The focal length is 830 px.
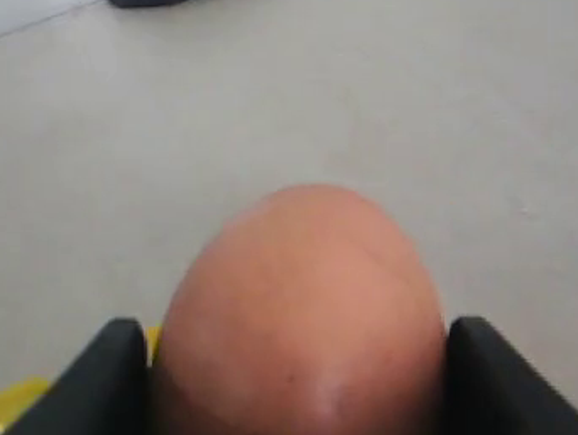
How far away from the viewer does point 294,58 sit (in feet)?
1.851

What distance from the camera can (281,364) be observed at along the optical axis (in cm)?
9.8

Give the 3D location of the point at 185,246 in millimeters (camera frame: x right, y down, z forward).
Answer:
(-49, 14, 399)

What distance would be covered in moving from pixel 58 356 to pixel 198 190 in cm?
12.3

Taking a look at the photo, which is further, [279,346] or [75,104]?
[75,104]

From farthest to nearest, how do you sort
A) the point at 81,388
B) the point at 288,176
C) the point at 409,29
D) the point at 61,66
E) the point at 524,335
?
the point at 61,66 → the point at 409,29 → the point at 288,176 → the point at 524,335 → the point at 81,388

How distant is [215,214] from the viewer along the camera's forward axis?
41.8 cm

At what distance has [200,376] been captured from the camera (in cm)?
10.2

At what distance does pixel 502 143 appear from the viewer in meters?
0.404

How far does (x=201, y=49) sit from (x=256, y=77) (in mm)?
90

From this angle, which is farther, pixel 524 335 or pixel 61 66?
pixel 61 66

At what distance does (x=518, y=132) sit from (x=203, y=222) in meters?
0.161

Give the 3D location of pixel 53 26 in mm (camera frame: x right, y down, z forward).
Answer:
(-223, -181, 783)

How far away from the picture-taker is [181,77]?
0.587 metres

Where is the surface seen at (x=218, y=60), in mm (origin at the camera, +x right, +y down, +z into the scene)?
(-51, -114, 598)

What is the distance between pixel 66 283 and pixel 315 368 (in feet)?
1.050

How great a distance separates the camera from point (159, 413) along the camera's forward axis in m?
0.108

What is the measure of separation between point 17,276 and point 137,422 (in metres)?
0.327

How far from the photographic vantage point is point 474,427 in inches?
4.11

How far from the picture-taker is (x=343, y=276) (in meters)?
0.104

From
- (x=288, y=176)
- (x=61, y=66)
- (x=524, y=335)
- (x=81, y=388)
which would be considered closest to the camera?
(x=81, y=388)

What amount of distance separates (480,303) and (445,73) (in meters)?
0.209

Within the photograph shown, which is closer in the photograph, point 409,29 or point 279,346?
point 279,346
